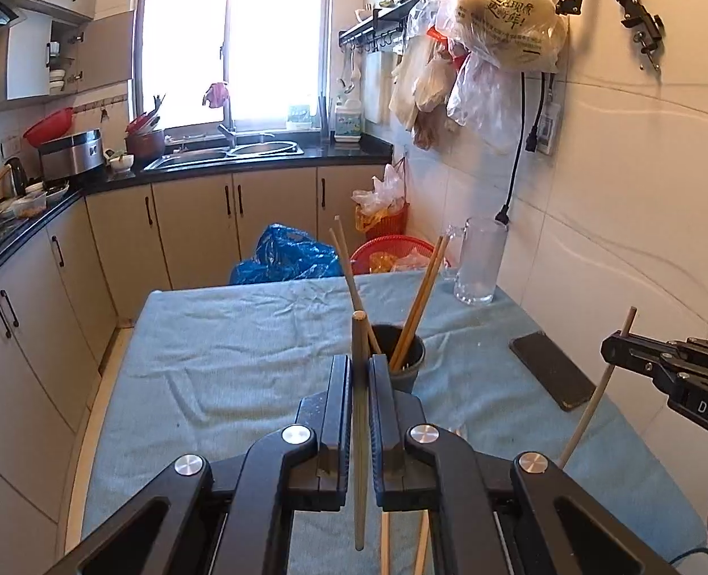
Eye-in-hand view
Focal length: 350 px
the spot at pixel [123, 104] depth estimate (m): 1.44
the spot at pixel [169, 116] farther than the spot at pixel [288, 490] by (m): 1.57
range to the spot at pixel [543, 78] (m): 0.58
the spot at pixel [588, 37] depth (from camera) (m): 0.43
